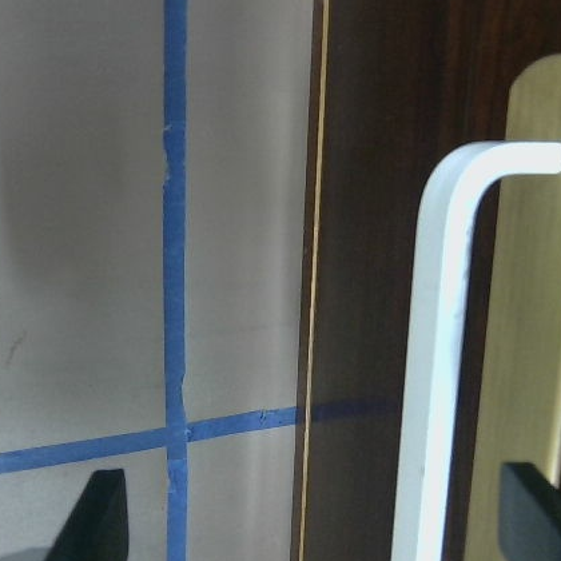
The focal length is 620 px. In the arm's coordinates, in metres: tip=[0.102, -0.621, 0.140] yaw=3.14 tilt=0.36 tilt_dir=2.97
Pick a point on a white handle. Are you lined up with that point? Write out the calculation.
White handle: at (432, 377)
Where the gripper would land: (183, 332)
Error right in the picture ≈ 0.026 m
Error up in the picture ≈ 0.029 m (measured parallel to the ground, though from here the point appears below the landing spot)
Picture right, in the arm's axes = (cos(yaw), sin(yaw)) = (cos(3.14), sin(3.14)) = (-1.000, 0.002)
Picture up, in the arm's axes = (-sin(yaw), cos(yaw)) = (-0.002, -1.000)
Move = error right · picture right + error up · picture up = 0.026 · (-1.000, 0.002) + 0.029 · (-0.002, -1.000) = (-0.026, -0.029) m
New position = tip + move = (0.102, -0.621) + (-0.026, -0.029) = (0.076, -0.650) m
Length of the move = √((-0.026)² + (-0.029)²) = 0.039 m
Lined up (within 0.02 m)? 0.039 ≥ 0.02, so no
